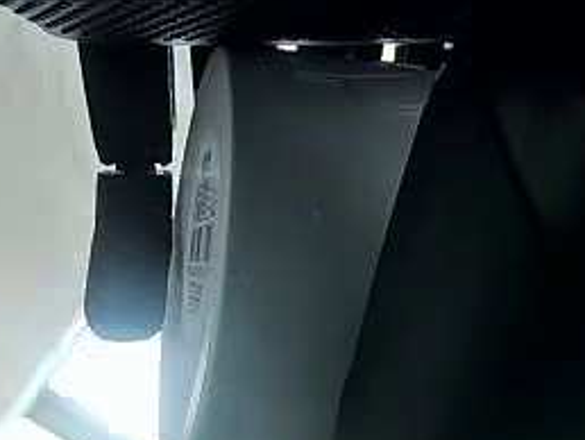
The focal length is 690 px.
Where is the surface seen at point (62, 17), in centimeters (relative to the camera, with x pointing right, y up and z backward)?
(-3.1, 2.7, -8.9)

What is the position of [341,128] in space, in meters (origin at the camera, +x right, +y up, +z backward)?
(0.006, 0.012, -0.087)

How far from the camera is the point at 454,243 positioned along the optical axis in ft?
0.201

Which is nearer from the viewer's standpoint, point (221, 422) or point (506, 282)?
point (506, 282)

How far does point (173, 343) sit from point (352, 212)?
44 mm

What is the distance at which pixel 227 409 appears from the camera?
0.285 feet

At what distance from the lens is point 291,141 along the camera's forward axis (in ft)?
0.281

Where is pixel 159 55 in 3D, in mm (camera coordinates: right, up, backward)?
(-25, 31, -126)

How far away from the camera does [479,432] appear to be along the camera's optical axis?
6.3 centimetres

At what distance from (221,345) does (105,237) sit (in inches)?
2.46

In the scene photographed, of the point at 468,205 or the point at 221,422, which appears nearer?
the point at 468,205

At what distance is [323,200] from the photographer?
84mm

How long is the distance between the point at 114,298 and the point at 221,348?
0.196 ft

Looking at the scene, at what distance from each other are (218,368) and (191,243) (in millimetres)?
27

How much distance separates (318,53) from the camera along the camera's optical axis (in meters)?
0.099

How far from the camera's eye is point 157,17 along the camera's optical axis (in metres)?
0.089

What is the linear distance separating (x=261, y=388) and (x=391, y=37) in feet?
0.162

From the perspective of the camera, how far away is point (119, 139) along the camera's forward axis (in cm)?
13.5

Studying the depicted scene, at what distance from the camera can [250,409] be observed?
0.087m

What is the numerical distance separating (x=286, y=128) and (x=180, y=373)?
0.135 ft
